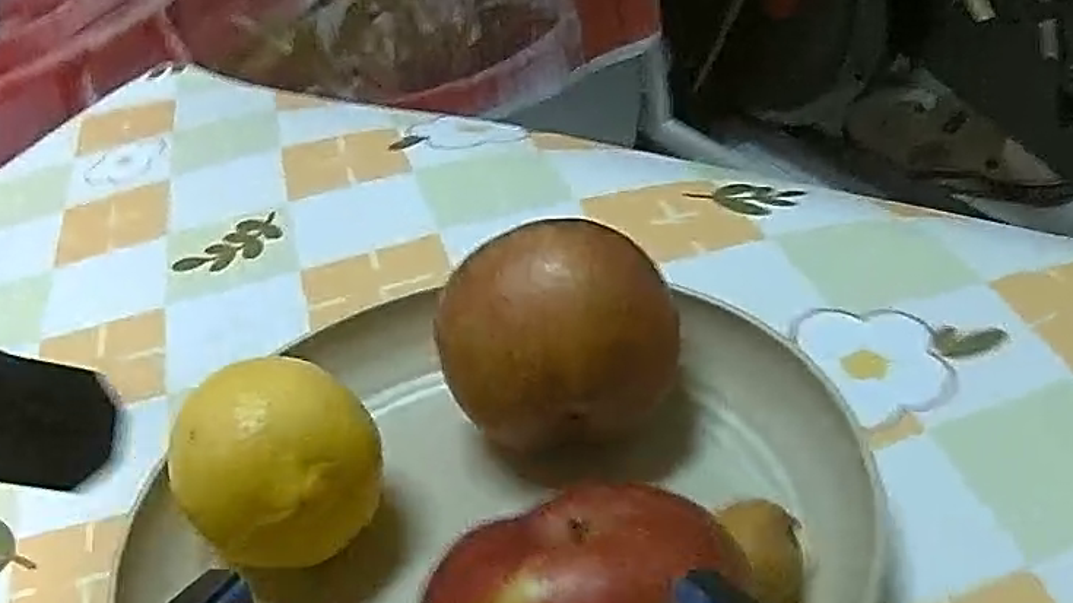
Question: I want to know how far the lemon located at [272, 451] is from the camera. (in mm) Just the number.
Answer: 256

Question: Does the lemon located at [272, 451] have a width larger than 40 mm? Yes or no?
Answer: Yes

